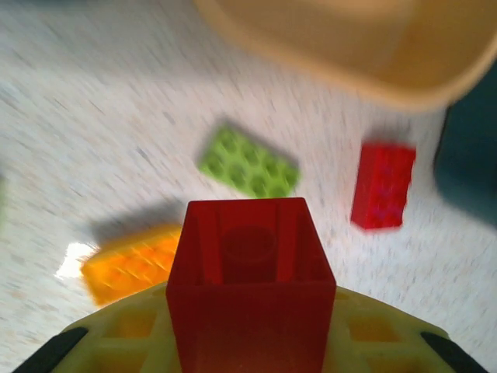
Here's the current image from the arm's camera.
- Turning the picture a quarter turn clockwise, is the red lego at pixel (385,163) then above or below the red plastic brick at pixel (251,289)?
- Below
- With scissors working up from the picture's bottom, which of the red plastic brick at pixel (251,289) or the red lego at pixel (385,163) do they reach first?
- The red plastic brick
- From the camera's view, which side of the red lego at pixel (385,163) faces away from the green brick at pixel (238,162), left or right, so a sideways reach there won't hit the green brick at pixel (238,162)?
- Right
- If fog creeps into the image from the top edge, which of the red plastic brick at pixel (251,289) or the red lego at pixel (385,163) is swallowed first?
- The red lego
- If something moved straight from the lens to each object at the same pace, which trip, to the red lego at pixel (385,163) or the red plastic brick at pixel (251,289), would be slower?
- The red lego
